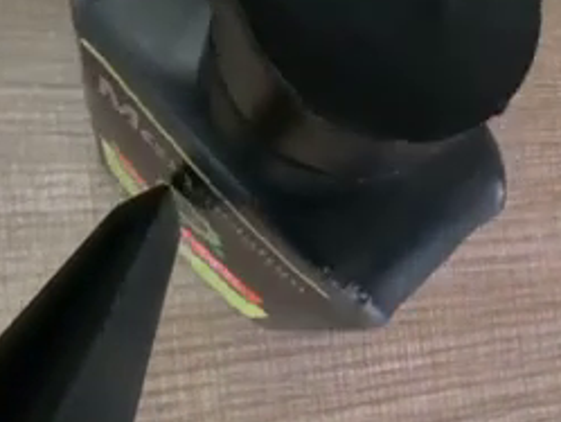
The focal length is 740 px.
nearer of point column 73, row 323 and point column 172, row 402: Point column 73, row 323
depth order point column 550, row 129 vs point column 25, row 143 - farther: Point column 550, row 129
point column 492, row 416 camera range: 19.8 centimeters
point column 469, row 382 camera range: 19.8 centimeters
true distance point column 530, row 317 to point column 492, row 416: 3.1 centimeters
d(point column 25, row 143, point column 550, row 129): 14.4 centimeters
point column 530, row 317 depth estimate: 20.5 centimeters
